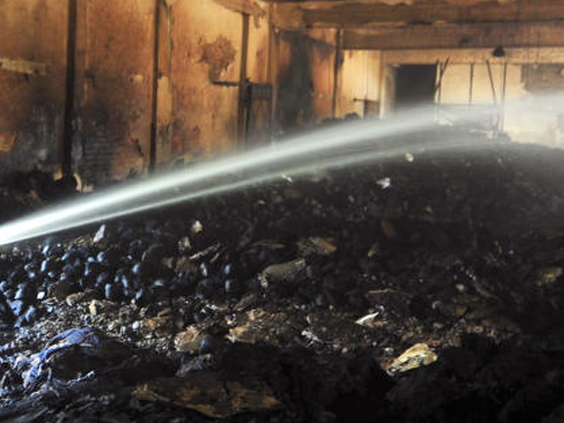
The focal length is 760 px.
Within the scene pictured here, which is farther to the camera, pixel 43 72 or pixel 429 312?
pixel 43 72

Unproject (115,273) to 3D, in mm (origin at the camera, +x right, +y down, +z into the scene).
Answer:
(-1361, 509, 6124)

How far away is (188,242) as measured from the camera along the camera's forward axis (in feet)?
22.0

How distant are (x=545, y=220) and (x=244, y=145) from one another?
16.8 feet

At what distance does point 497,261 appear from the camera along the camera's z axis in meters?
6.62

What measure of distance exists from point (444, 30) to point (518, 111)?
30.3ft

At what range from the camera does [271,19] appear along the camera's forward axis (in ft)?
47.1

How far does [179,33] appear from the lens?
11.0 m

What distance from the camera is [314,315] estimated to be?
571cm

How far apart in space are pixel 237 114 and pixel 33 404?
33.5ft

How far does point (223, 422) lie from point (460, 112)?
906 inches

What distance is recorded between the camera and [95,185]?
358 inches

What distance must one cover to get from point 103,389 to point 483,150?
46.5ft

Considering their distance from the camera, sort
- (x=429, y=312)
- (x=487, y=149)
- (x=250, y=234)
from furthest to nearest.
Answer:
(x=487, y=149), (x=250, y=234), (x=429, y=312)

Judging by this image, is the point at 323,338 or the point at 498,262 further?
the point at 498,262

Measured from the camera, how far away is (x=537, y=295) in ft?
19.3

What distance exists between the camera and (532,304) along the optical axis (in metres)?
5.67

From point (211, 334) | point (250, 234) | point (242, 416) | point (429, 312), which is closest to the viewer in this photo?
point (242, 416)

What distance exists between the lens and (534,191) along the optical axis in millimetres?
13100

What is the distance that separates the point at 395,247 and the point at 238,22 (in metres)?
7.26

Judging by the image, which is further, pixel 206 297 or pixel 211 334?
pixel 206 297

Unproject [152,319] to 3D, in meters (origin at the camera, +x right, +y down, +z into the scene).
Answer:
(-0.96, 0.80, 5.55)

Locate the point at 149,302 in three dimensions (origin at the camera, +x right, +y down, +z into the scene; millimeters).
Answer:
(-1029, 700, 5831)
